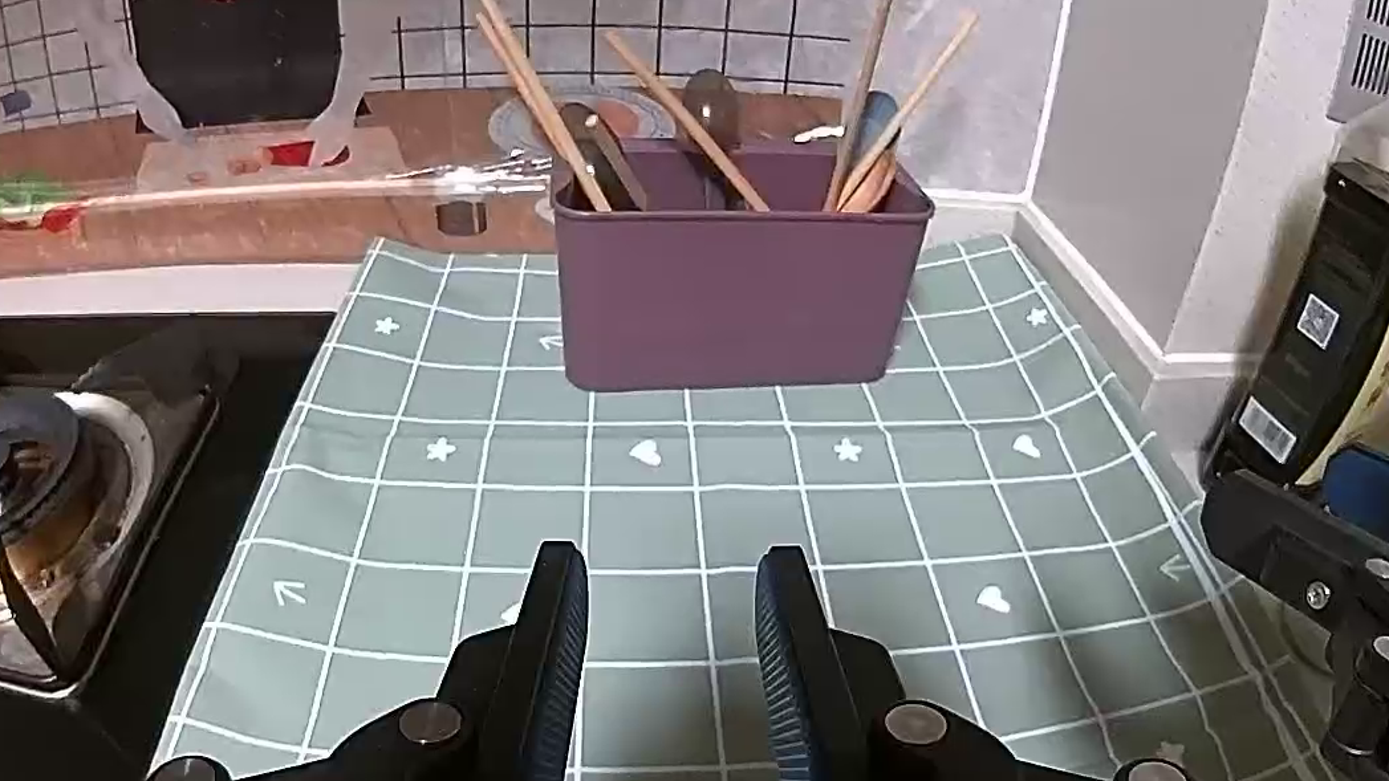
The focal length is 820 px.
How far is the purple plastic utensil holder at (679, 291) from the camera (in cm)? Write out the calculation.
Actual size ~ 18.0 cm
Opposite edges: (559, 267), (917, 257)
Size in pixels = sqrt((917 - 559)**2 + (267 - 257)**2) = 358 px
Distance = focal length * actual size / size in pixels = 820 * 18.0 / 358 = 41.2 cm
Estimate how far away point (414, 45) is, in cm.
46.9
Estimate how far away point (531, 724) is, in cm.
8.1
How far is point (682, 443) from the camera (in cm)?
39.5
